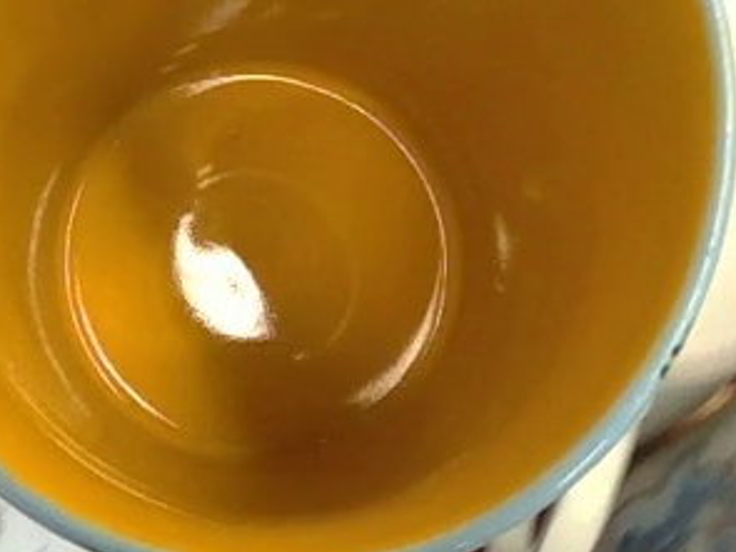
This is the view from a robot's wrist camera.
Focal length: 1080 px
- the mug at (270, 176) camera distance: 0.149 m
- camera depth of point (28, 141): 0.130 m
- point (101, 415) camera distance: 0.136 m
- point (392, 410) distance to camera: 0.146 m
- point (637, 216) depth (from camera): 0.110 m
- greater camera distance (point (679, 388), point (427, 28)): point (679, 388)
